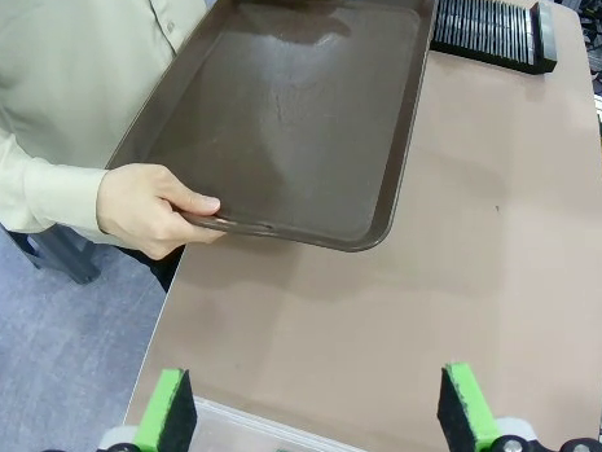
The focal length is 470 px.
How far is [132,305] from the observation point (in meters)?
1.514

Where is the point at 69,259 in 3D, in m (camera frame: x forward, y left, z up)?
(1.429, 0.774, -0.110)

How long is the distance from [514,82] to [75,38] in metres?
0.684

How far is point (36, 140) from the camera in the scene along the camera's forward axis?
49.1cm

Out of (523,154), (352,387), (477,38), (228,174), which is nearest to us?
(228,174)

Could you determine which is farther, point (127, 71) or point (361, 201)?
point (127, 71)

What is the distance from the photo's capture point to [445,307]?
1.862ft

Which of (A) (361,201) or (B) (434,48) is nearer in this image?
(A) (361,201)

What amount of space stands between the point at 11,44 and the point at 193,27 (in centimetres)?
24.8

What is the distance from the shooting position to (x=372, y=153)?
1.557 feet

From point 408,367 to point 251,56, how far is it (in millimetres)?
431

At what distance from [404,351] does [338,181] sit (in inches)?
9.09

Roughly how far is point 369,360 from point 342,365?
3.4cm

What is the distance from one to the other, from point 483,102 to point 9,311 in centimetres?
169.4

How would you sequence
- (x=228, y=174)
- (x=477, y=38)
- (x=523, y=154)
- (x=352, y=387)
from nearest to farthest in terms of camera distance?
(x=228, y=174) < (x=352, y=387) < (x=523, y=154) < (x=477, y=38)

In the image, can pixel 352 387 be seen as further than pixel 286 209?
Yes

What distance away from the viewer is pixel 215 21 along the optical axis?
1.910 ft

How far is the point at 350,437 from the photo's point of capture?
1.653 feet

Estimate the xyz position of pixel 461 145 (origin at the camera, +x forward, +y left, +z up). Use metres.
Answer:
(0.675, -0.243, 0.123)

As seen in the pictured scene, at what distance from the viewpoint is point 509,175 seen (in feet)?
2.129

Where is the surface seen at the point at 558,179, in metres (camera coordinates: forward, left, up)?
(0.643, -0.396, 0.073)

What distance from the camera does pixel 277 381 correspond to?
53.8cm

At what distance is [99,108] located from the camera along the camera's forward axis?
493 mm
